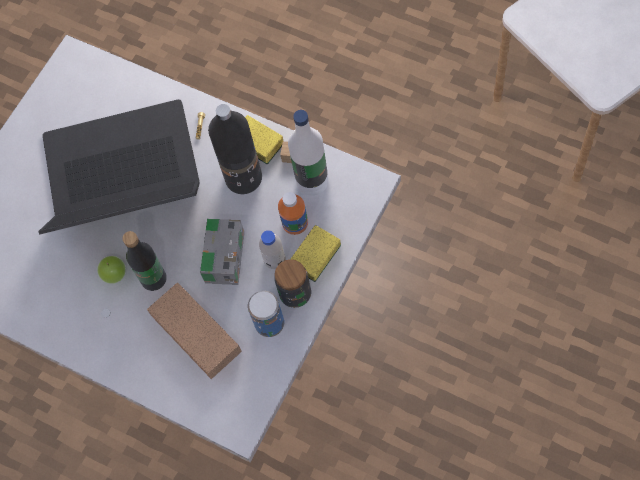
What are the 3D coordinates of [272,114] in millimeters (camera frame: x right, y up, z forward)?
(-158, 419, 3643)

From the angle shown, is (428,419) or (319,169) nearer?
(319,169)

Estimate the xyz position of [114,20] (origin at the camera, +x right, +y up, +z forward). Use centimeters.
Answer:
(-72.3, 77.2, 384.0)

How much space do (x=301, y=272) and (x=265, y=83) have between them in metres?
1.511

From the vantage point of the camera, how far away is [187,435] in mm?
3232

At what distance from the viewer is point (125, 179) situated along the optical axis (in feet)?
8.376

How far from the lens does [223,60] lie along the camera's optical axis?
374.1cm

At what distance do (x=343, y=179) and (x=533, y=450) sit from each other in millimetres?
1116

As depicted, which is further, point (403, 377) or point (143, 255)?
point (403, 377)

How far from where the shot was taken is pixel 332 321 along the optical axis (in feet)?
10.956

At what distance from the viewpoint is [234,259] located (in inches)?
94.23

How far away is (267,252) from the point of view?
7.767ft

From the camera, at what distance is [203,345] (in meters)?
2.343

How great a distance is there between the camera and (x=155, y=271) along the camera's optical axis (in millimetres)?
2375

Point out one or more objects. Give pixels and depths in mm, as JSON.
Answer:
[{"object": "bottle", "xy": [235, 150], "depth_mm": 2336}]

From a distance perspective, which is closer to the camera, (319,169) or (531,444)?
(319,169)

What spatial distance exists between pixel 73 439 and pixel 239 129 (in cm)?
137.9

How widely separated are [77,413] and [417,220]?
1202mm
